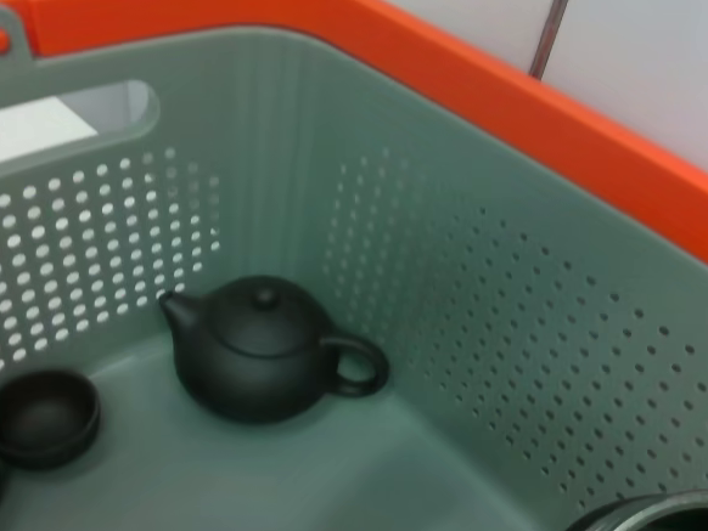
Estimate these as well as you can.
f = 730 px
What's the camera depth reading for the teapot at (x=264, y=348), in inches? A rough figure will do. Answer: Around 14 in.
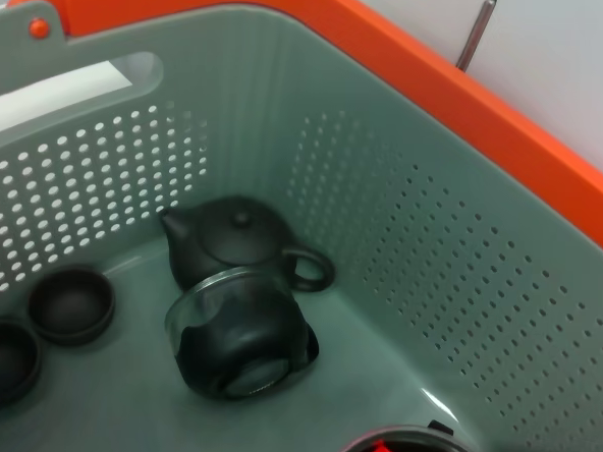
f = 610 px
What's the camera depth reading for the black teapot at (x=234, y=245), in inches? A rough figure will do. Answer: Around 15 in.
